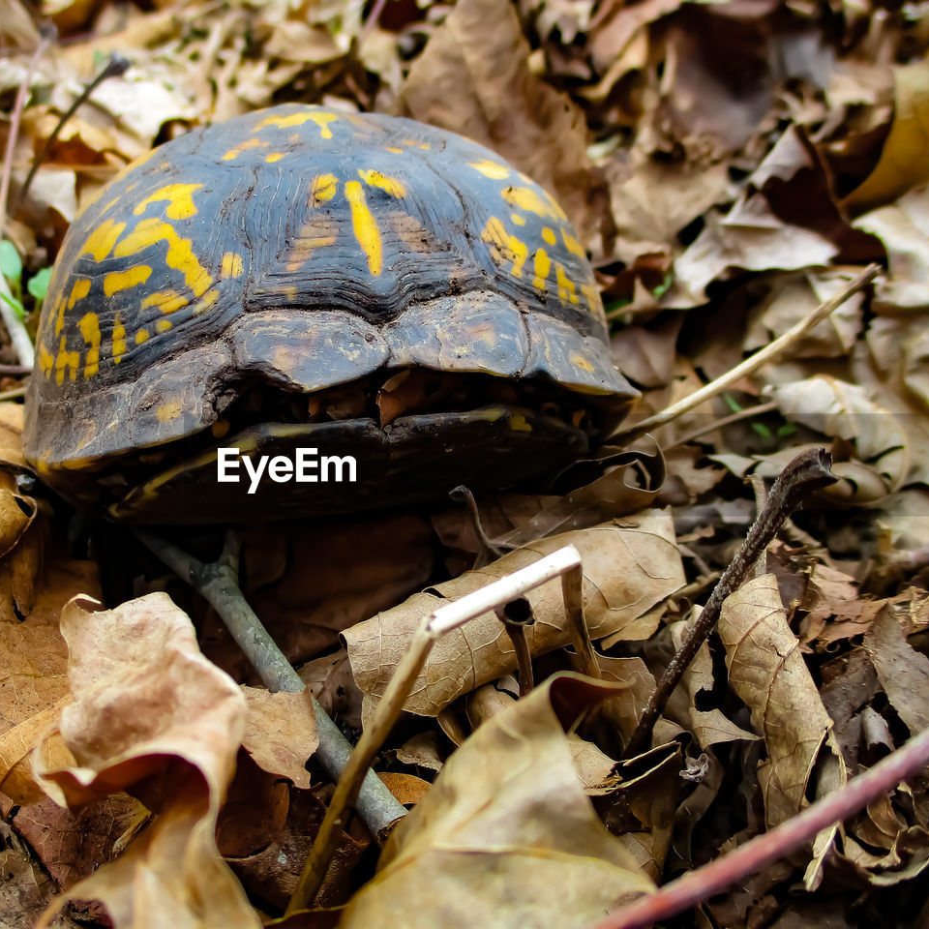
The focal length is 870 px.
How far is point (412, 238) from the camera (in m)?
0.162
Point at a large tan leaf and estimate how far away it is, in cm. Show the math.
Position in the image: (485, 643)
Endpoints: (356, 677), (678, 549)
Span in pixels = √((678 − 356)² + (677 − 549)²) = 347 px
Real span ≈ 6.1 cm
Depth = focal length × real span / span in pixels = 870 × 6.1 / 347 = 15.3 cm
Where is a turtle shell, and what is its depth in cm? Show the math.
Position in the image: (316, 318)
Endpoints: (39, 348), (594, 294)
Span in pixels = √((594 − 39)² + (348 − 294)²) = 558 px
Real span ≈ 10.4 cm
Depth = focal length × real span / span in pixels = 870 × 10.4 / 558 = 16.2 cm
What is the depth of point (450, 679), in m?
0.144
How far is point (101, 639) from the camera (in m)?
0.123
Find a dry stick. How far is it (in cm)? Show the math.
Position in the image: (401, 697)
Endpoints: (284, 914), (567, 545)
Span in pixels = √((567 − 284)² + (914 − 545)²) = 465 px
Real span ≈ 5.8 cm
Depth = focal length × real span / span in pixels = 870 × 5.8 / 465 = 10.9 cm
